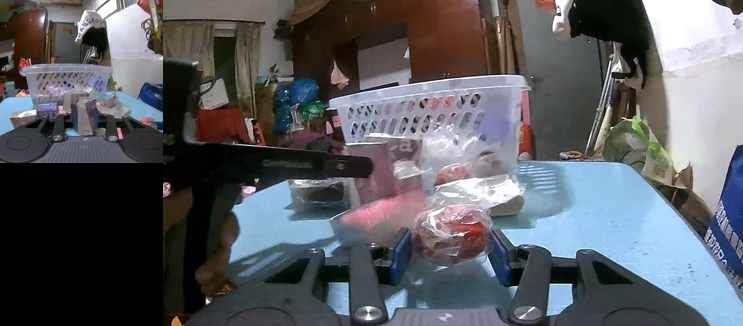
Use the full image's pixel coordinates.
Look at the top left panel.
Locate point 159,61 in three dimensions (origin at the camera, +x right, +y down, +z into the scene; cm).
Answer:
(62.4, -18.2, 54.4)

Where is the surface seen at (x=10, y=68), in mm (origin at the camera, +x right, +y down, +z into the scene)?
(-1886, -400, 1951)

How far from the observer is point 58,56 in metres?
2.525

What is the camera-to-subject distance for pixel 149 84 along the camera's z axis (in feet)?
2.022

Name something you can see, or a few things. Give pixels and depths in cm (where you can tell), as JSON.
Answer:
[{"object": "dark flat pack", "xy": [22, 117], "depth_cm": 14.4}, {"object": "clear plastic basket", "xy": [66, 80]}, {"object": "purple box", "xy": [47, 111], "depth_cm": 18.9}, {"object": "blue table", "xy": [141, 106], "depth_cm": 29.4}, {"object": "blue bag", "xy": [154, 95], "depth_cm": 51.5}]

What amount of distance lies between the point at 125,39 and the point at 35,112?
111.1 centimetres

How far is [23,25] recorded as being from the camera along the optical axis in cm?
174.8

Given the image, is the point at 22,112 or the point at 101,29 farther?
the point at 101,29

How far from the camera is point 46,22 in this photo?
7.302 feet

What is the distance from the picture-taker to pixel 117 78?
44.19 inches

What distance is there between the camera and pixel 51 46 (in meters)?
2.525

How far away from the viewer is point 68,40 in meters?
2.501

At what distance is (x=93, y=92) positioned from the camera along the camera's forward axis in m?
0.290

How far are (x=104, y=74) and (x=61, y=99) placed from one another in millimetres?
150

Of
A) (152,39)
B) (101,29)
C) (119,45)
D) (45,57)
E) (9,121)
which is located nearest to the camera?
(9,121)

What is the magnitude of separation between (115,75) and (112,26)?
28.51 inches

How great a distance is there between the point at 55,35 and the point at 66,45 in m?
0.455

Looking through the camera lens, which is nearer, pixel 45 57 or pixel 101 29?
pixel 101 29
